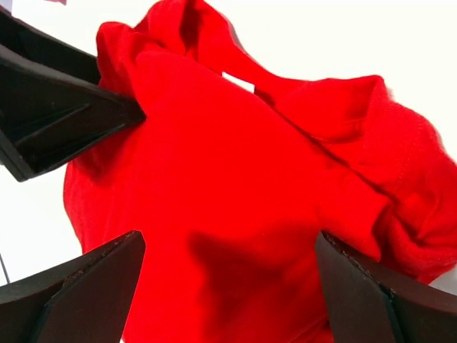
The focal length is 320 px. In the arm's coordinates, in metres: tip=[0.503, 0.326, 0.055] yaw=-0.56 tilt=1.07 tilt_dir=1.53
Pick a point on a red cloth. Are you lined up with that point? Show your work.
Red cloth: at (231, 177)
Where the gripper would land, going straight down: (242, 236)
Error right in the image: about -0.009 m
Error up in the image: about 0.029 m
Image right, in the arm's axes = (cos(yaw), sin(yaw)) = (cos(-0.56), sin(-0.56)) = (0.847, -0.531)
Image up, in the arm's axes = (-sin(yaw), cos(yaw)) = (0.531, 0.847)
Move = error right * image right + error up * image up = -0.009 * (0.847, -0.531) + 0.029 * (0.531, 0.847) = (0.008, 0.029) m
Goal = tip + move = (0.503, 0.326) + (0.008, 0.029) = (0.511, 0.355) m
Length of the move = sqrt(0.008^2 + 0.029^2) = 0.030 m
Lined up (within 0.02 m)? 0.030 >= 0.02, so no
